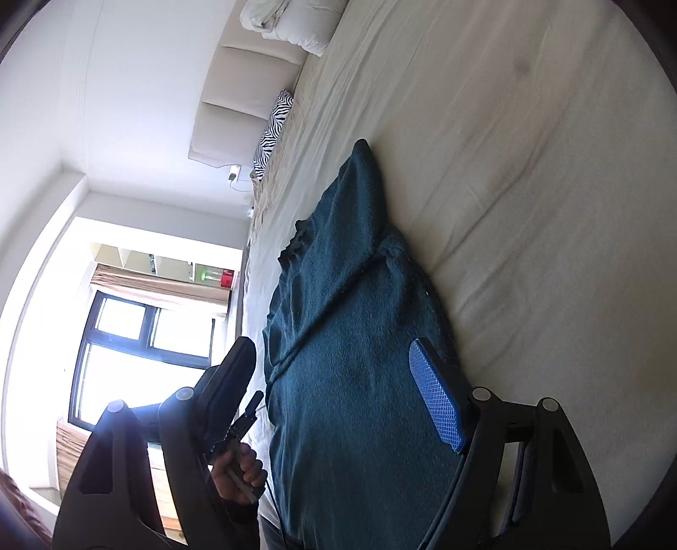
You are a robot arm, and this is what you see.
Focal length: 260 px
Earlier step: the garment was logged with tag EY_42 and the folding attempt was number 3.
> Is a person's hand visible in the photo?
Yes, a hand is visible near the lower left.
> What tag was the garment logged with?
EY_42
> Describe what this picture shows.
A tilted view from a gripper camera shows a dark teal garment laid out on a bed with a pale sheet, with a window and a hand holding another device off to the left.
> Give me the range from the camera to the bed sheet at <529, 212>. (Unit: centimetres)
11.5 centimeters.
